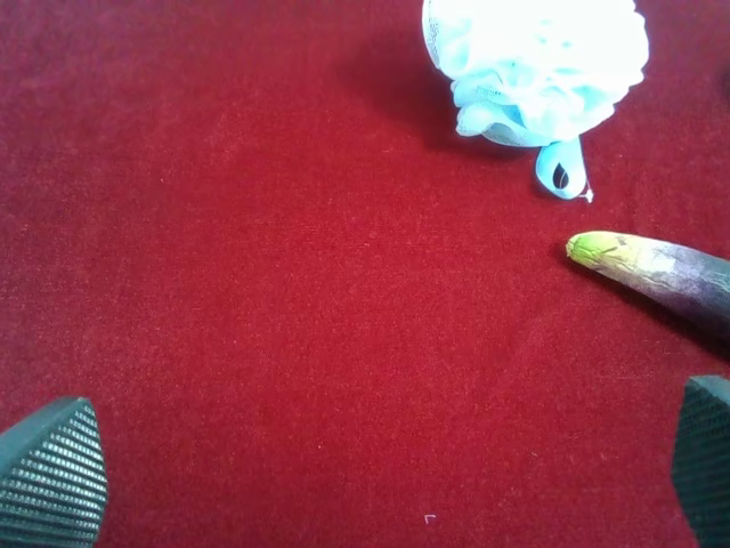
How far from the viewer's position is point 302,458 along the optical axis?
14.45 inches

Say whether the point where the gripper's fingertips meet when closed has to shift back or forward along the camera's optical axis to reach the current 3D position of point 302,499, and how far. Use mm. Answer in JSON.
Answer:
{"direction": "forward", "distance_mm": 235}

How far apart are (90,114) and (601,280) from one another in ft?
1.20

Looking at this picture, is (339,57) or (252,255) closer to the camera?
(252,255)

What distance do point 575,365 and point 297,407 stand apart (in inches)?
6.42

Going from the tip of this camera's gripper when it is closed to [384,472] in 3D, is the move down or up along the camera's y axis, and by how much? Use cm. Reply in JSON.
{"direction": "down", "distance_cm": 7.5}

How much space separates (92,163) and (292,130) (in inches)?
5.36

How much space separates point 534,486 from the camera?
367mm

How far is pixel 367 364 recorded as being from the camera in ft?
1.31

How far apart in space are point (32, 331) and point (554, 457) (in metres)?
0.30

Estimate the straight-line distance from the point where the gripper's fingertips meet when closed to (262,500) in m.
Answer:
0.26

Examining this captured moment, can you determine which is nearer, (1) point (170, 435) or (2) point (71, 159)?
(1) point (170, 435)

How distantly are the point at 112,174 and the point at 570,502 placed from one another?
34.6cm

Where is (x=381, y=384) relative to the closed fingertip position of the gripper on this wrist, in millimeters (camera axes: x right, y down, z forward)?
(4, 33, 273)

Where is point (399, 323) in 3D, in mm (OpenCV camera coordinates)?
(19, 29, 416)

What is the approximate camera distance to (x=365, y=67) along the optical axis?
540mm

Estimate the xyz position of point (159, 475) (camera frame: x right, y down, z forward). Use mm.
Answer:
(-107, 102, 357)

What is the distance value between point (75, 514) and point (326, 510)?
0.846 ft

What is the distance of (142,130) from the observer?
487mm

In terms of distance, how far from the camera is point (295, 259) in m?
0.44

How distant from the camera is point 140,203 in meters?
0.45

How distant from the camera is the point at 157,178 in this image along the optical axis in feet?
1.52

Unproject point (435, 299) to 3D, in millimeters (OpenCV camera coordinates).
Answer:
(41, 15, 427)

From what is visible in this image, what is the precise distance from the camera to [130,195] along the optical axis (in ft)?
1.49
